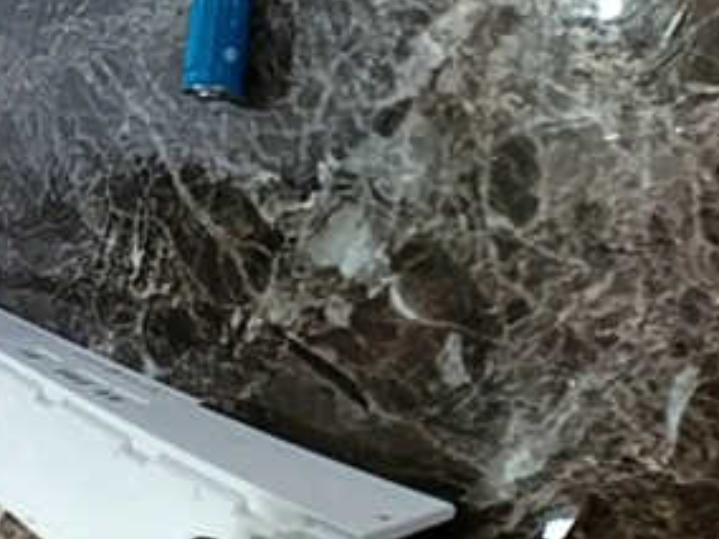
**Estimate depth: the spot at pixel <272, 188>. Answer in millimeters.**
134 millimeters.

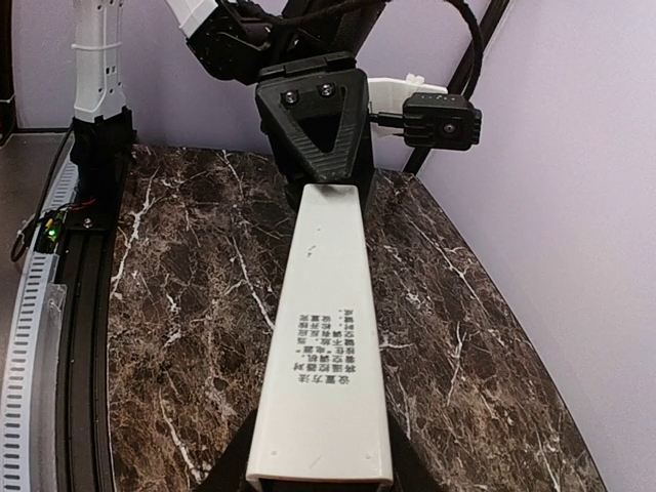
**Estimate depth: the spot at pixel <160, 236>. Answer in millimeters.**
482 millimeters.

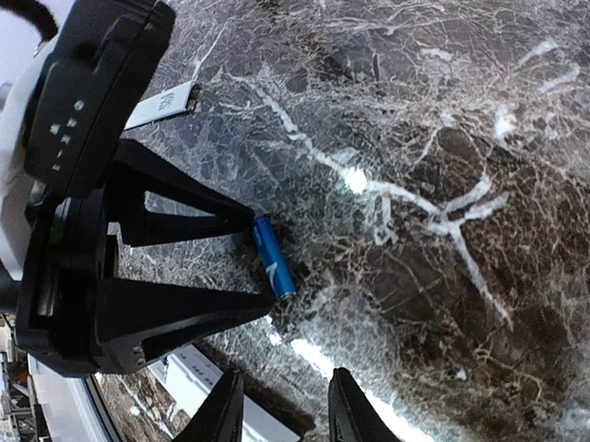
**Estimate depth: the spot at pixel <110, 283>. Answer in millimeters.**
91 millimeters.

